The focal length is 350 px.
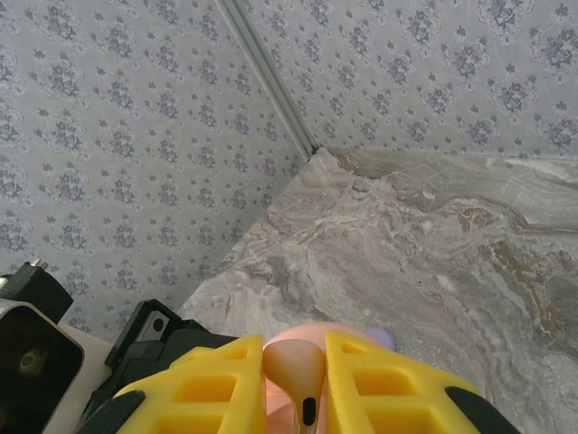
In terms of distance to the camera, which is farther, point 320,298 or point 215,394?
point 320,298

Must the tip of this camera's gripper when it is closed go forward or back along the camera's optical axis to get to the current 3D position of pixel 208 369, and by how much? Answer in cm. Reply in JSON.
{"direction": "back", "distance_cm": 2.2}

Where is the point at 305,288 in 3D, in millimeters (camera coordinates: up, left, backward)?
(-119, -25, -583)

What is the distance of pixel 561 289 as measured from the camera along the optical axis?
0.399 metres

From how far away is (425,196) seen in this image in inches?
23.53

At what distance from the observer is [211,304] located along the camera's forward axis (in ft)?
2.188

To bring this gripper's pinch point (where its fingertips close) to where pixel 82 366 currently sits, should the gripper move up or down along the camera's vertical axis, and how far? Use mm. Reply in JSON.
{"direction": "down", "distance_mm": 25}

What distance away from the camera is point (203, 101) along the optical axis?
72.8 centimetres

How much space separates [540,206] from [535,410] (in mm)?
272

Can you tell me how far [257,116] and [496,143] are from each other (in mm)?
496

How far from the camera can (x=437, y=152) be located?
0.683 m

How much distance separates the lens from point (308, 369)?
0.280 ft

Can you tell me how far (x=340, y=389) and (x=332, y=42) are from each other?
686 mm

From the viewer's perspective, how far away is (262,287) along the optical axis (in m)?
0.634

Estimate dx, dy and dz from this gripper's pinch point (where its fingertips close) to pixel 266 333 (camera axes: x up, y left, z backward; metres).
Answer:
(-0.148, 0.039, -0.463)

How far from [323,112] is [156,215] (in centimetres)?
43.0

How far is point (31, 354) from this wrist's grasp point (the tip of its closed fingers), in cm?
8.4

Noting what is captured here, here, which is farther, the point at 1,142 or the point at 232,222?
the point at 232,222

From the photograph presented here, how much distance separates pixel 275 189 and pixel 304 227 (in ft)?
0.762

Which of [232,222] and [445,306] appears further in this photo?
[232,222]

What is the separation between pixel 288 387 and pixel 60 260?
2.160 ft

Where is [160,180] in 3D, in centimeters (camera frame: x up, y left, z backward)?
(7.2, 25.9, -69.9)

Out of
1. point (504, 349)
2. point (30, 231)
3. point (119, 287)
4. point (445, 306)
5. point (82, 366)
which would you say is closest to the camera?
point (82, 366)

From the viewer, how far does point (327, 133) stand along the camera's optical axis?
0.858m

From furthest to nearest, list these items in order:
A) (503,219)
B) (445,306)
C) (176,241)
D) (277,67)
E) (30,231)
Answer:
1. (277,67)
2. (176,241)
3. (30,231)
4. (503,219)
5. (445,306)

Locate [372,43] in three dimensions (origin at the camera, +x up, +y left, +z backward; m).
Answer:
(0.294, -0.139, -0.598)

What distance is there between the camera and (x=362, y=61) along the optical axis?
63.8cm
